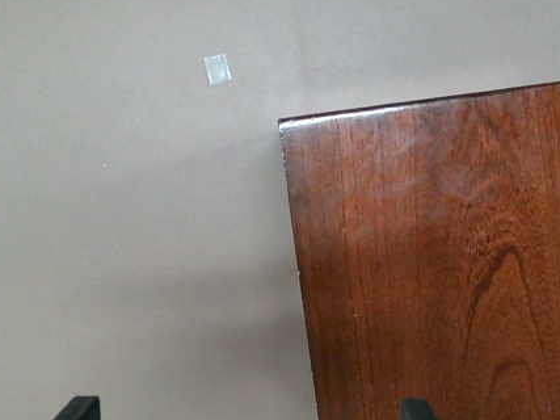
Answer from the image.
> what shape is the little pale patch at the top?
It's roughly square.
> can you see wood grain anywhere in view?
Yes, there's visible wood grain on the right side.
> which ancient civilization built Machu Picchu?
The Inca built Machu Picchu in the 15th century.
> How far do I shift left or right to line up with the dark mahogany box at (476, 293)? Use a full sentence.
The left-right offset of the dark mahogany box at (476, 293) with respect to the end effector is 15.4 centimeters to the right.
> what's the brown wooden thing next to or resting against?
It's on or right next to a plain grey surface.
